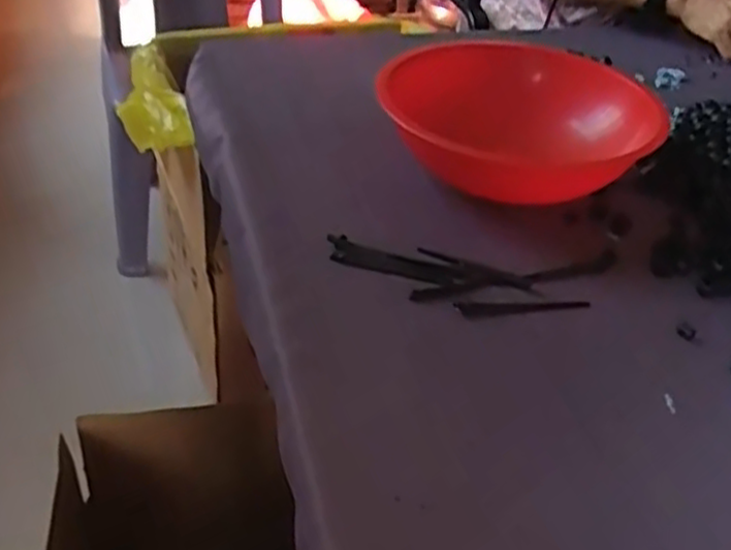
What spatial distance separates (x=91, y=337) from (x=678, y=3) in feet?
3.893

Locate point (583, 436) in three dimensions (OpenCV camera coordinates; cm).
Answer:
(13.3, 9.9, 46.8)

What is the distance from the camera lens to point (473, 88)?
73.4 cm

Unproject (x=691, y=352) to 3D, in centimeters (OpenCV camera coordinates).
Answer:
(23.1, 5.4, 54.4)

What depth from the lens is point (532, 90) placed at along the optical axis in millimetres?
740

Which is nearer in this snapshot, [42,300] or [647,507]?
[647,507]

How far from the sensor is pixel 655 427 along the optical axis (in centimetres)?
48.1

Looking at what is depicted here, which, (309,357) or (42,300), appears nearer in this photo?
(309,357)

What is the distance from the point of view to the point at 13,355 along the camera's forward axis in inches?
58.41

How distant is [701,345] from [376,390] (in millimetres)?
240

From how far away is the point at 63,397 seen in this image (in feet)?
5.138

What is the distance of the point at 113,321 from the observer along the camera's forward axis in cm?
151.8

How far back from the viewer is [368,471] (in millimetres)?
439

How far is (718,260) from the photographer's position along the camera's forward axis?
2.046 ft

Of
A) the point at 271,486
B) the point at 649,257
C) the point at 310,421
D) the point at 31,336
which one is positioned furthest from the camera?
the point at 31,336

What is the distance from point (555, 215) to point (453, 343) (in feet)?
0.642

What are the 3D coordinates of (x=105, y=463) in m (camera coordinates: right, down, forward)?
(-0.257, 0.187, 0.761)

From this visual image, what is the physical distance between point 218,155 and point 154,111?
190 millimetres

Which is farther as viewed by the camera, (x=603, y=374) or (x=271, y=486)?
(x=271, y=486)

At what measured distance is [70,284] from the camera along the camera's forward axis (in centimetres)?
152.3

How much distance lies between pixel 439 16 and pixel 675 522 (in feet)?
7.404

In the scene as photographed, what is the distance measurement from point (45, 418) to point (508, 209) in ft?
4.196

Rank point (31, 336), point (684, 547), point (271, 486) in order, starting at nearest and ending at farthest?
point (684, 547)
point (271, 486)
point (31, 336)
